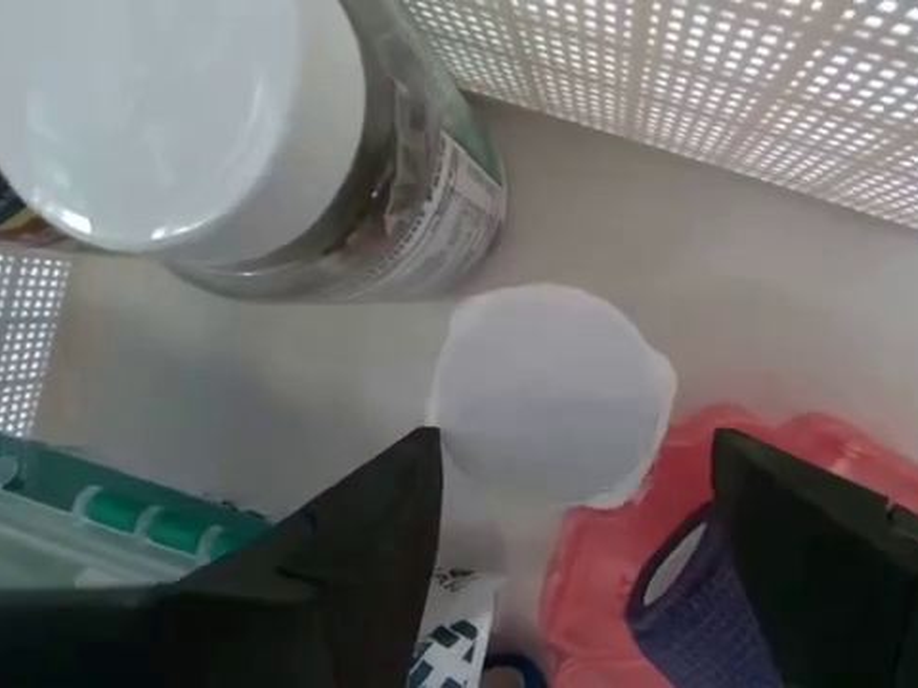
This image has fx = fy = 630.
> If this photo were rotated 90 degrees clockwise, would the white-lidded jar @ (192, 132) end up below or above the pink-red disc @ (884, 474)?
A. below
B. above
B
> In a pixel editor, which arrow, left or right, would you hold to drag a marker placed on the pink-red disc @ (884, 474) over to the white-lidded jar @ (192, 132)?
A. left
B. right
A
